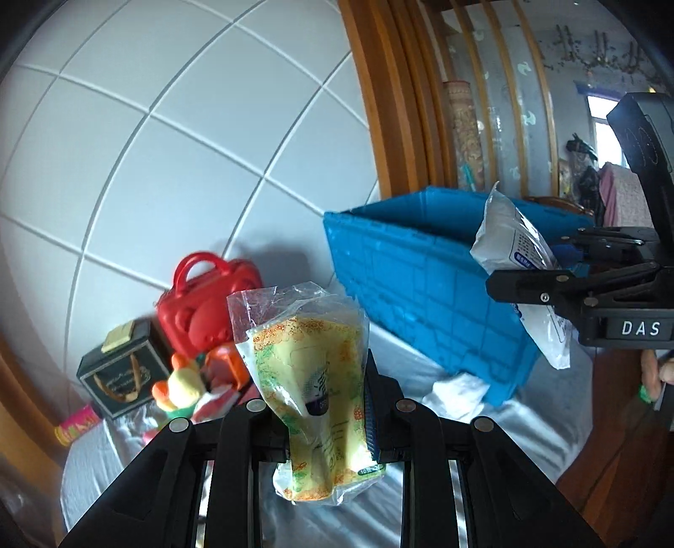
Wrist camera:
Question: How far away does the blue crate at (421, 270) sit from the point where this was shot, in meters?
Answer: 0.39

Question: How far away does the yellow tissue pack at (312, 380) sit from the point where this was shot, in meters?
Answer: 0.08

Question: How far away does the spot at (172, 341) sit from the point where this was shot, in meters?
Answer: 0.55

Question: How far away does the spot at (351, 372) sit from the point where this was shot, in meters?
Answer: 0.09

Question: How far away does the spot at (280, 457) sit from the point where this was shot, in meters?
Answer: 0.07

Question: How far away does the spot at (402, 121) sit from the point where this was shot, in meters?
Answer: 0.82

